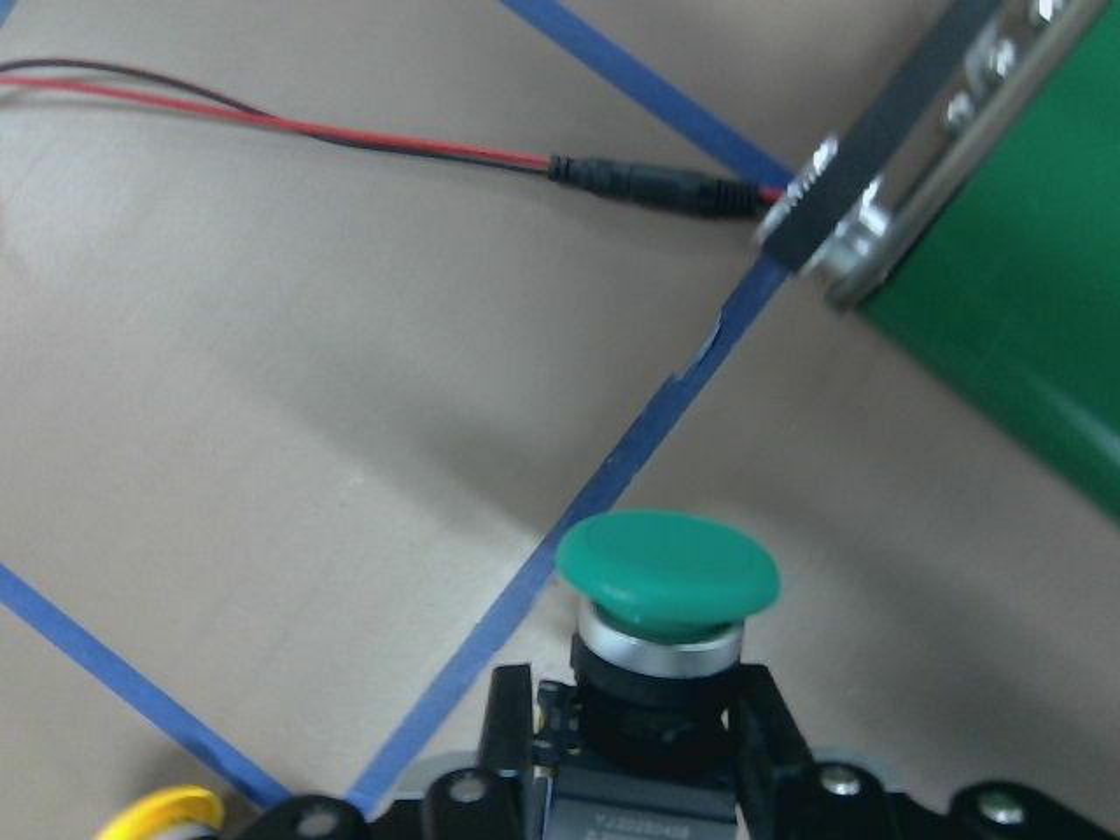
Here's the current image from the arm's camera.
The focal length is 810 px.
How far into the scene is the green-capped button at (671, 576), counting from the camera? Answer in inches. 5 inches
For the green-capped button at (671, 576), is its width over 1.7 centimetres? Yep
